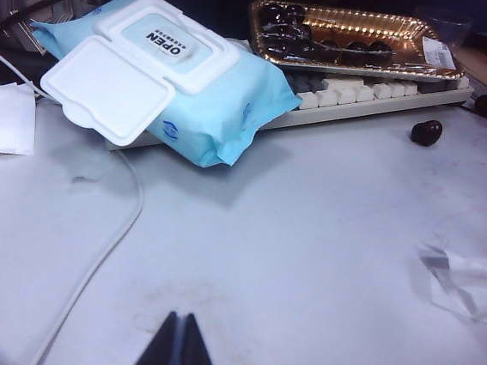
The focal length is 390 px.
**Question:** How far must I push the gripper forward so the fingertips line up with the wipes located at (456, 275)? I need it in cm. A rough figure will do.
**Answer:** Estimated 15 cm.

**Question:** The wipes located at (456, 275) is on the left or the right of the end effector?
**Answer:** Easy: right.

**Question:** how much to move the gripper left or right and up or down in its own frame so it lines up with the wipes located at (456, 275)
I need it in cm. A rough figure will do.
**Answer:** It's 18 cm to the right and 13 cm down.

